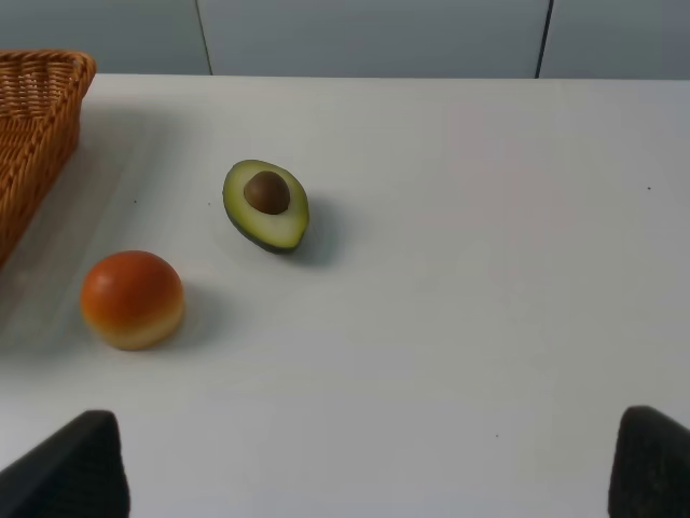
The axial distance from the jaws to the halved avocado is 32.6 cm.
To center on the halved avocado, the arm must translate left.
